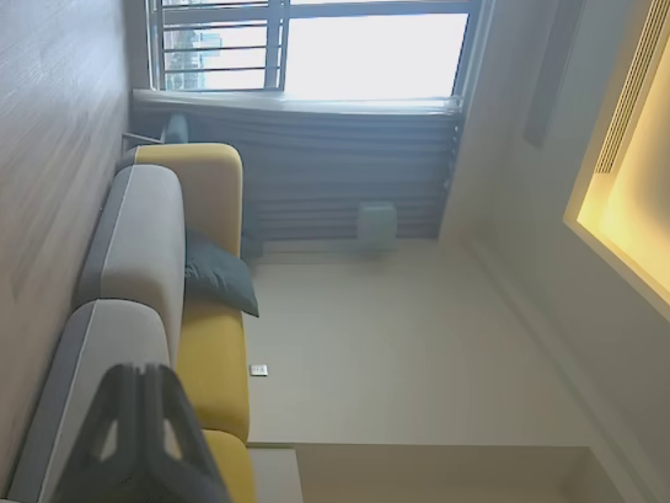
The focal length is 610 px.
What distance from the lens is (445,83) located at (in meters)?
4.37

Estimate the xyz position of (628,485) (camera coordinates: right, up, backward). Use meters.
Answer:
(1.247, -1.030, -2.967)

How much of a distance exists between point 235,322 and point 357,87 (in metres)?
2.07

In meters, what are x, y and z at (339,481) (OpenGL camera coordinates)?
(0.024, -1.090, -2.889)

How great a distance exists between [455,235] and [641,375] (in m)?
1.57

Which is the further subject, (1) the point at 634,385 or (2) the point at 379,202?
(2) the point at 379,202

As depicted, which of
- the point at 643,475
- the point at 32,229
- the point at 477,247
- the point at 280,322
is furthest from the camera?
the point at 477,247

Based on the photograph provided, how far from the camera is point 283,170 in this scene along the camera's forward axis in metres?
4.05

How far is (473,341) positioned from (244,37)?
2293mm

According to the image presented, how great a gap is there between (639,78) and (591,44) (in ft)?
1.08

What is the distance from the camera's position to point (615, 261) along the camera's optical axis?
3585mm

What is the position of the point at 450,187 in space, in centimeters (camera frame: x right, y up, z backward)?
(70.8, 40.5, -437.7)

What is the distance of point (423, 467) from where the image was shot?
2948mm

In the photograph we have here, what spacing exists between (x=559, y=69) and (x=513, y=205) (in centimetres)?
83.4

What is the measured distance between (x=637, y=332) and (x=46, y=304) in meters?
2.87

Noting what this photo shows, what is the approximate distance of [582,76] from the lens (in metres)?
3.93

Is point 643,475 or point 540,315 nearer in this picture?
point 643,475

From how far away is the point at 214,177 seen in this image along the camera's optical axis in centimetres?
309.6

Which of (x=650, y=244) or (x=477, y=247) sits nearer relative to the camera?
(x=650, y=244)

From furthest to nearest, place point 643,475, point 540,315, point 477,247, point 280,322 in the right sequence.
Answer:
point 477,247 → point 540,315 → point 280,322 → point 643,475

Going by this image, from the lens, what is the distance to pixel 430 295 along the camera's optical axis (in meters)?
4.01

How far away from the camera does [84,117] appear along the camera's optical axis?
224.6 cm

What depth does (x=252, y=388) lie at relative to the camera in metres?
2.96
